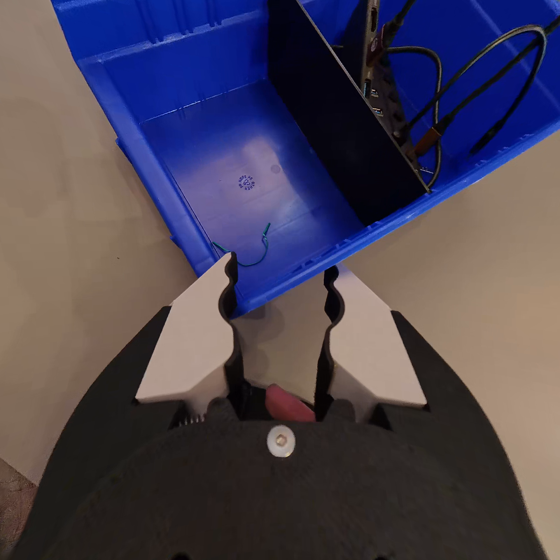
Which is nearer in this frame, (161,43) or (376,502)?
(376,502)

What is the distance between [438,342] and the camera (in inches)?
8.31

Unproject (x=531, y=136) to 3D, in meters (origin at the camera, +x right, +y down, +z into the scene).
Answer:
(0.149, -0.085, 0.139)

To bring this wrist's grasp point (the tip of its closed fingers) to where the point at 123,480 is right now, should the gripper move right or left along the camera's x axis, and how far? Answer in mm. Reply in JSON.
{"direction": "left", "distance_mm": 30}

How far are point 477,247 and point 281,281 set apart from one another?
0.744ft

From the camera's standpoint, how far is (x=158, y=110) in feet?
0.675

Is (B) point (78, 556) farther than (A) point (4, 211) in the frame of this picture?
No

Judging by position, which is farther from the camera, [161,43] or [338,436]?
[161,43]

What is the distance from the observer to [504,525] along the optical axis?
4.2 cm

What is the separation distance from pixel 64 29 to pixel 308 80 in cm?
15.7

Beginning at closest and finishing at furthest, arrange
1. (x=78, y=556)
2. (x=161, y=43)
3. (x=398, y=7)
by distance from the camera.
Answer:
1. (x=78, y=556)
2. (x=161, y=43)
3. (x=398, y=7)

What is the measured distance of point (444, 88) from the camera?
161 millimetres

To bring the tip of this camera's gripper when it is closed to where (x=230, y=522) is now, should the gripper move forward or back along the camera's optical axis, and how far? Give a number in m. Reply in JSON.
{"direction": "back", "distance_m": 0.113}

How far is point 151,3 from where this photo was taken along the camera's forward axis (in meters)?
0.151

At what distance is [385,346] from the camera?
0.250 feet

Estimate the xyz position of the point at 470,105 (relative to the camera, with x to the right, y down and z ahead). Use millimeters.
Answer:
(168, -154, 207)

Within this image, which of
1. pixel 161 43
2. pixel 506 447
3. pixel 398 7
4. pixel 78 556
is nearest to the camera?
pixel 78 556

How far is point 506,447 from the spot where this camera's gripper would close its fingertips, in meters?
0.255

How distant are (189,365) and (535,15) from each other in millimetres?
302

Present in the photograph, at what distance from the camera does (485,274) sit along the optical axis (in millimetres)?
230

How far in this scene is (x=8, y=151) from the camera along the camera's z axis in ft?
0.633

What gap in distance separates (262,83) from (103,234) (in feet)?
0.667

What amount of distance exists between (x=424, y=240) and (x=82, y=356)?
0.307 metres

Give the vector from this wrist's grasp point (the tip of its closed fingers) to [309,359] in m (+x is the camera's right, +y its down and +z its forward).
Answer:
(0.024, 0.080, 0.042)

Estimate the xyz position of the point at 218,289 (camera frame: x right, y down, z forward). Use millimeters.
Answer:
(-27, 4, 101)

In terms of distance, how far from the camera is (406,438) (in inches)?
2.12
